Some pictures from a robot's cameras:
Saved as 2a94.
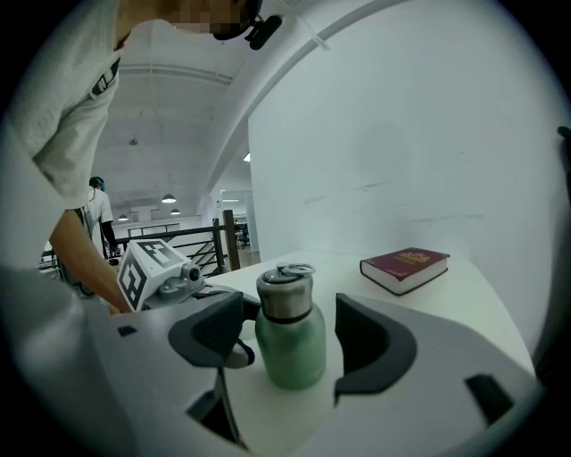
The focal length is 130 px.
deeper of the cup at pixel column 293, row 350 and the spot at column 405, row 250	the spot at column 405, row 250
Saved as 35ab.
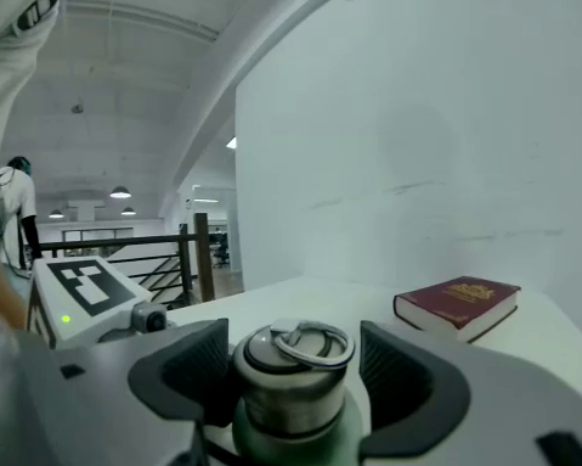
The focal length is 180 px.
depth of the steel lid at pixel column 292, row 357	7.9 cm
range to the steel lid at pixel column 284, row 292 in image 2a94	9.9 cm
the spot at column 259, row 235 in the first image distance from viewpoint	123.6 cm
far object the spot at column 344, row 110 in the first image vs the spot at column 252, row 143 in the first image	the spot at column 252, row 143 in the first image
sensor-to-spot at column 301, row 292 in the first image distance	10.3 cm
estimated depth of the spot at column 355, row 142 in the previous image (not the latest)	48.9 cm
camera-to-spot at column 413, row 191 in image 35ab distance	44.3 cm
